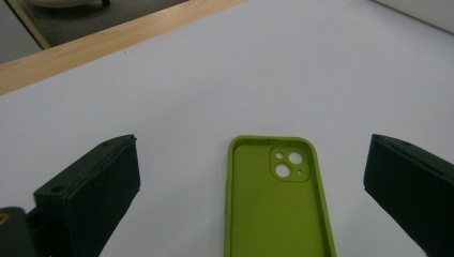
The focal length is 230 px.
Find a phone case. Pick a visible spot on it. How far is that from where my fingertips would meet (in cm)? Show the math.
Where the fingertips would meet: pixel (248, 141), depth ≈ 11.2 cm
Phone case: pixel (276, 211), depth ≈ 17.9 cm
Forward = object depth − fingertip depth = 17.9 − 11.2 = 6.7 cm
Right of the fingertips ≈ 2.8 cm
Down from the fingertips ≈ 5.8 cm
Distance = √(forward² + right² + down²) = √(6.7² + 2.8² + 5.8²) = 9.3 cm
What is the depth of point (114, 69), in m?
0.276
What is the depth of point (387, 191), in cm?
7.1
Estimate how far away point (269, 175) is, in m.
0.197
